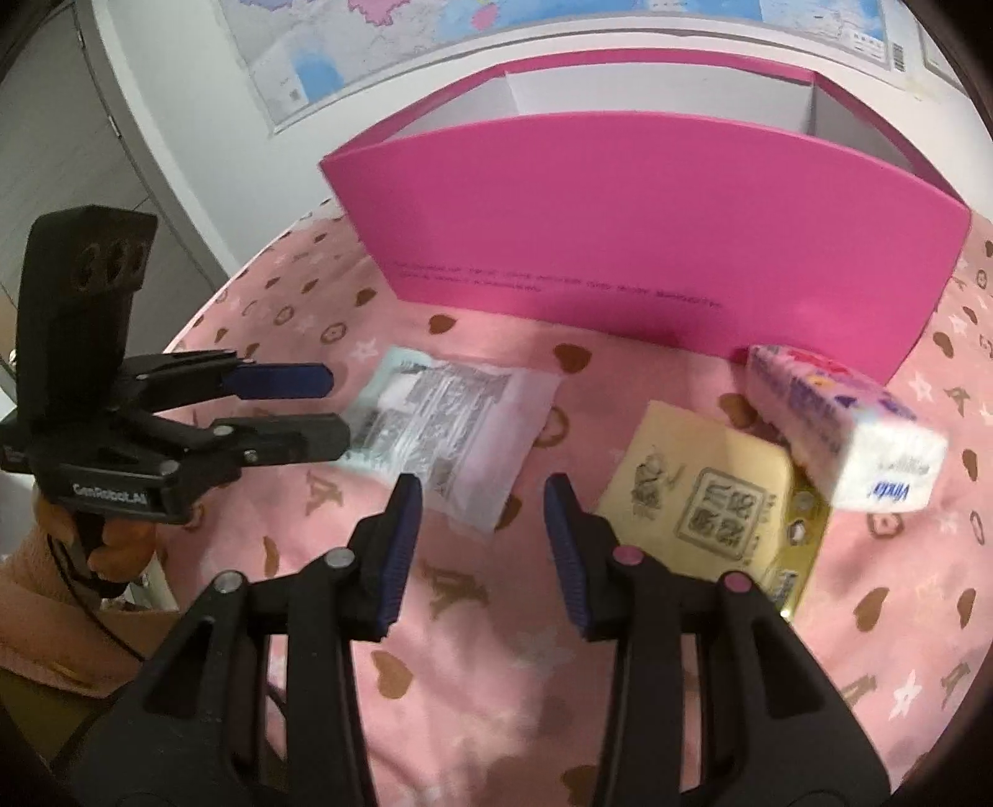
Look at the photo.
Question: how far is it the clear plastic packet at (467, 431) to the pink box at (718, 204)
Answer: ~0.126 m.

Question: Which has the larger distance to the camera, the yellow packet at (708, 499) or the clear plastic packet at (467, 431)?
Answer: The clear plastic packet.

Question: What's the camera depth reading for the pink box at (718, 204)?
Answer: ~0.095 m.

